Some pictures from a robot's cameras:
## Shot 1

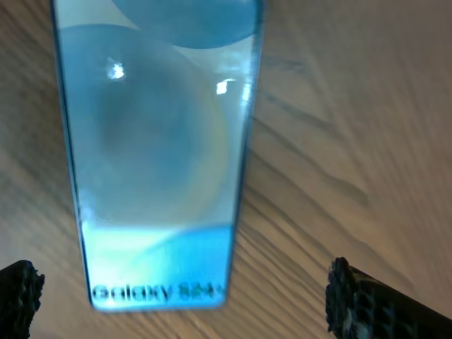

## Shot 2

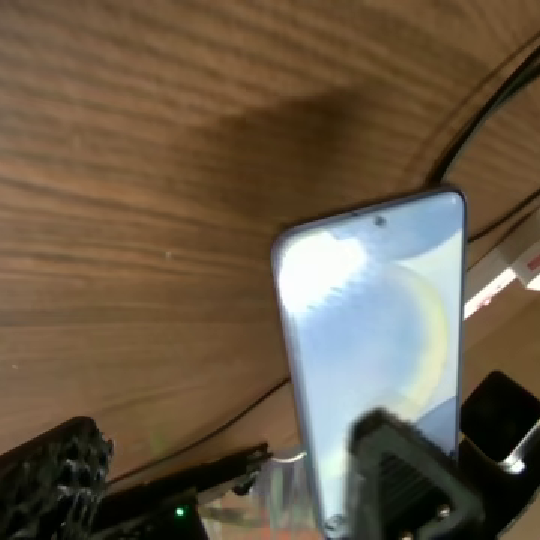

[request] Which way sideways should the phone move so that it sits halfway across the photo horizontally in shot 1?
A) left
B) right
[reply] B) right
